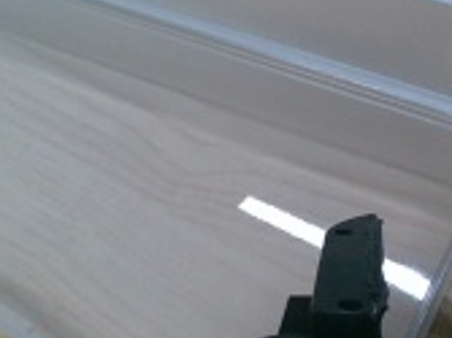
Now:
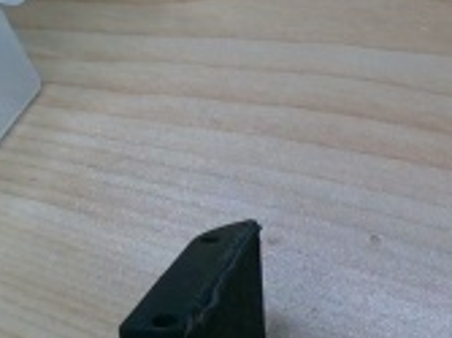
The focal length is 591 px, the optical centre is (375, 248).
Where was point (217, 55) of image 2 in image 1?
out of view
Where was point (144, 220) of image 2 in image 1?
out of view
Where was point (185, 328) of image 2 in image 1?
on the gripper
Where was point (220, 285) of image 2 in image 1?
on the gripper
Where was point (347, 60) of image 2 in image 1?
out of view
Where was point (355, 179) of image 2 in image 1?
out of view
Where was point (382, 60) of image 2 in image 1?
out of view
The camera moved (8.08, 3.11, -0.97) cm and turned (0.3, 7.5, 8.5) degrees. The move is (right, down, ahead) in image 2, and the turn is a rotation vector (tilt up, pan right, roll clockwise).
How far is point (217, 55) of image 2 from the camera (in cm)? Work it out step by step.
Match in image 1: out of view, so can't triangulate
Depth ≈ 14.2 cm
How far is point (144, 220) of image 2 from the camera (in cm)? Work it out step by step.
Match in image 1: out of view, so can't triangulate
Depth ≈ 11.9 cm
